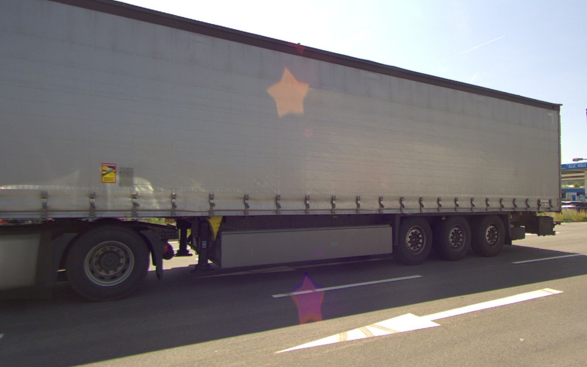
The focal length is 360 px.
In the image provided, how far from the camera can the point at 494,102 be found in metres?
8.91

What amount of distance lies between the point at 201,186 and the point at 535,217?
951cm

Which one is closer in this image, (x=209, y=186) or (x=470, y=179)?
(x=209, y=186)

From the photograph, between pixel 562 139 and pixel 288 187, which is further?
pixel 562 139

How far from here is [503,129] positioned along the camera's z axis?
29.7 ft

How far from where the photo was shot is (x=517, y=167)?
9.34 meters

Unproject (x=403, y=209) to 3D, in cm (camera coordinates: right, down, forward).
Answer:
(229, 52, 744)

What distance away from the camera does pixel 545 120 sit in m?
9.88

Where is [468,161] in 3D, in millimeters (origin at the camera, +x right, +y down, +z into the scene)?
(4132, -506, 8409)

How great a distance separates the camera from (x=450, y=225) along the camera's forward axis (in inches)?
325

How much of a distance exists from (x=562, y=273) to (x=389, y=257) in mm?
3269

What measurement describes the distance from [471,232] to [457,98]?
3090 mm

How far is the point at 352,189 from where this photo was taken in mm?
6882

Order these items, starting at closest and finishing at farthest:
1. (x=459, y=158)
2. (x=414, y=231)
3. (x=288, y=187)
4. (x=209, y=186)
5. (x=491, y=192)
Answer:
(x=209, y=186) → (x=288, y=187) → (x=414, y=231) → (x=459, y=158) → (x=491, y=192)

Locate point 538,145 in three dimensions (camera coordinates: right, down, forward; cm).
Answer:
(671, -101, 966)

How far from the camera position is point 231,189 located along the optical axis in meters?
5.83

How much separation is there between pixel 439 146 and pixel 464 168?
3.24 ft

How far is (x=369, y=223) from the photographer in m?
7.03

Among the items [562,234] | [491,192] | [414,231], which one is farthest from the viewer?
[562,234]

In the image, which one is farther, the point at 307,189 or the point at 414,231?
the point at 414,231

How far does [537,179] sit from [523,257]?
269 cm

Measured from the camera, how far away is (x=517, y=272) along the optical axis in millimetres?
6750

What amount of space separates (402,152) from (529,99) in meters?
4.86
